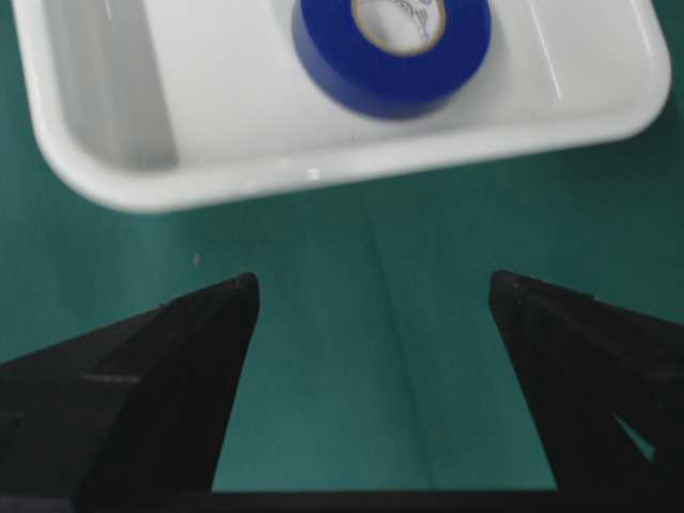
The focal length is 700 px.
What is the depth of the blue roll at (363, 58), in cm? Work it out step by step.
Physical size ≈ 7.0 cm
Opposite edges: (299, 58), (483, 58)
Size in pixels = 483 - 299 = 184 px
Distance = focal length * physical size / size in pixels = 700 * 7.0 / 184 = 26.6 cm
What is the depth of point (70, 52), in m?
0.216
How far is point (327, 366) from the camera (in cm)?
24.7
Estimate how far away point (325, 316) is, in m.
0.251
